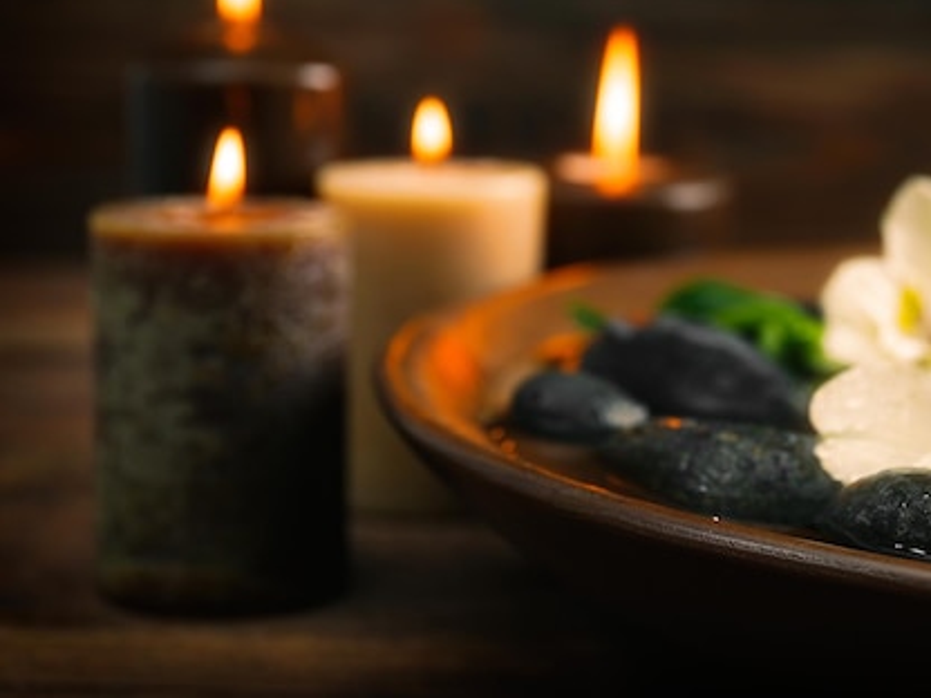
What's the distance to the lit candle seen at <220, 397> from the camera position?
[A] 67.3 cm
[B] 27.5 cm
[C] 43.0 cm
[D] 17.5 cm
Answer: A
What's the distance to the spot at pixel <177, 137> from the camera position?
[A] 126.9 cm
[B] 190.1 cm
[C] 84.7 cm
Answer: C
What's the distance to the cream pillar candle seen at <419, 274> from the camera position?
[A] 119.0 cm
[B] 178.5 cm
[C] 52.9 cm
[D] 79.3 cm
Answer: D
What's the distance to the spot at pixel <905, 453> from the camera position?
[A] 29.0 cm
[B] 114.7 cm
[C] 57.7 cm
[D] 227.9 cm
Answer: C
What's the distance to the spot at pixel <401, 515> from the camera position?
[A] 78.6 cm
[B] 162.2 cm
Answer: A
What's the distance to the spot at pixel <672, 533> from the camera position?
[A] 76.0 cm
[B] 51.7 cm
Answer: B
